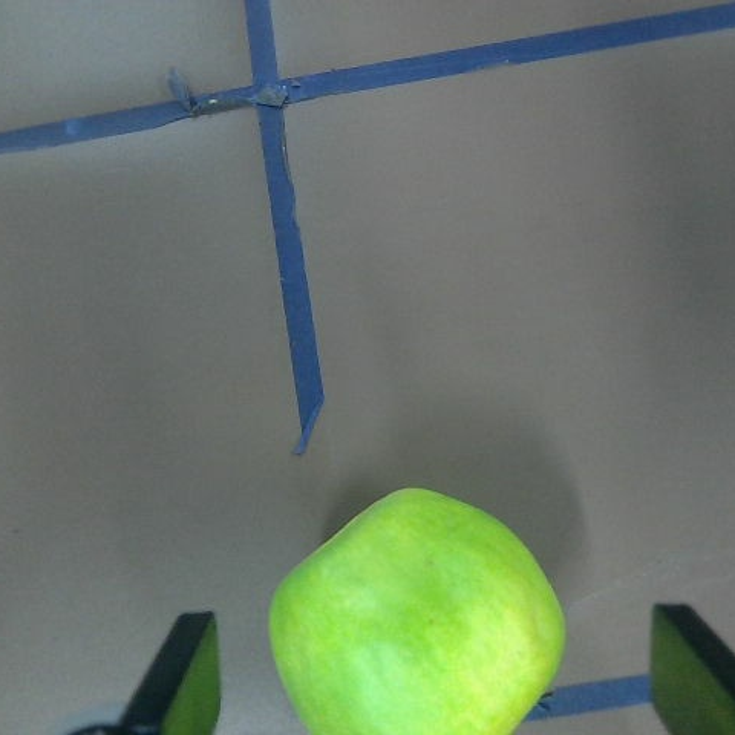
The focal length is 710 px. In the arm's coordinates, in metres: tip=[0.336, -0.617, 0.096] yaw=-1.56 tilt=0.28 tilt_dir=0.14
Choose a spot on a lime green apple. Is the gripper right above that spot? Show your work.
Lime green apple: at (420, 623)
Where the gripper would land: (426, 598)
Gap right in the picture ≈ -0.002 m
Gap up in the picture ≈ -0.006 m
Picture right, in the arm's axes = (cos(yaw), sin(yaw)) = (cos(-1.56), sin(-1.56)) = (0.011, -1.000)
Picture up, in the arm's axes = (-sin(yaw), cos(yaw)) = (1.000, 0.011)
Move = gap right * picture right + gap up * picture up = -0.002 * (0.011, -1.000) + (-0.006) * (1.000, 0.011) = (-0.006, 0.002) m
Target = tip + move = (0.336, -0.617) + (-0.006, 0.002) = (0.330, -0.615) m
Length of the move = sqrt((-0.006)^2 + 0.002^2) = 0.006 m
Lined up (within 0.02 m)? 0.006 < 0.02, so yes
